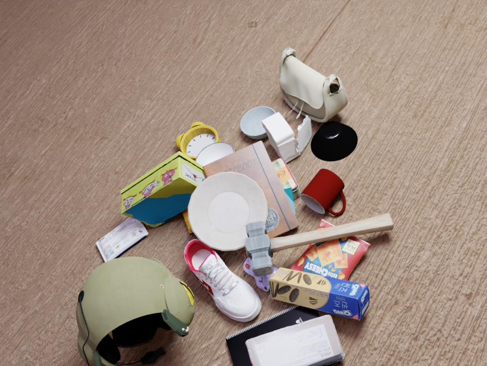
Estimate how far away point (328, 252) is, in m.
1.06
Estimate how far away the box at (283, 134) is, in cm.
126.4
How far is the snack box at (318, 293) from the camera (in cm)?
101.1
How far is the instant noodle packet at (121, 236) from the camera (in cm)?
130.0
